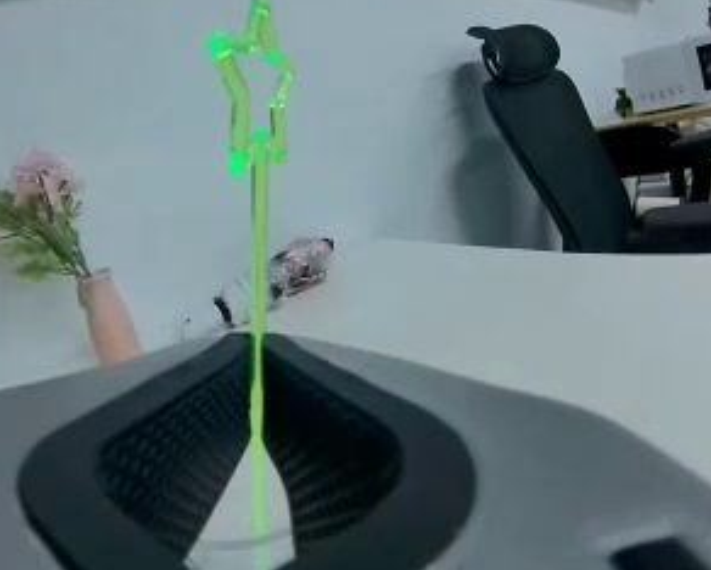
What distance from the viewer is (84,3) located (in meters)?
0.349

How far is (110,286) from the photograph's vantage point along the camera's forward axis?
38.7 centimetres

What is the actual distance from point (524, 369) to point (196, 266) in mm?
466

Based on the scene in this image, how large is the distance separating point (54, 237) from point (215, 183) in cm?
27.7

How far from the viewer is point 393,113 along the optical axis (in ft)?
2.529

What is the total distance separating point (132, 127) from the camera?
17.71 inches

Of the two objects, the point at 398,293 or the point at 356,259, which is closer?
the point at 398,293

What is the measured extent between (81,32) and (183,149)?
260 mm

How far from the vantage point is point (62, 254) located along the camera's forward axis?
347 millimetres

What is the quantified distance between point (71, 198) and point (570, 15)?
2230 mm

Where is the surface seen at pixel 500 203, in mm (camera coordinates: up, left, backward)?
(215, -426, -1068)

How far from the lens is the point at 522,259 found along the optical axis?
0.502 meters

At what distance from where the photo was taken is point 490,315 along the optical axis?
40.9cm

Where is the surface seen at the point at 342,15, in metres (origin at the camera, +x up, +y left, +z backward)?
(0.567, 0.000, -0.654)

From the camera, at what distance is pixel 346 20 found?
66.3 centimetres

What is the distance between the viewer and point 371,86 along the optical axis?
0.724 metres

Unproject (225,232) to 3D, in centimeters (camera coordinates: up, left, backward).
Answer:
(7.9, 21.2, -57.9)

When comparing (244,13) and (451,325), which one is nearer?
(451,325)

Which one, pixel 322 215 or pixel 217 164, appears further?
pixel 322 215

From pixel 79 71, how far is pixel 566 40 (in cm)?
193.6

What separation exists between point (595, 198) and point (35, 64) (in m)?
1.203
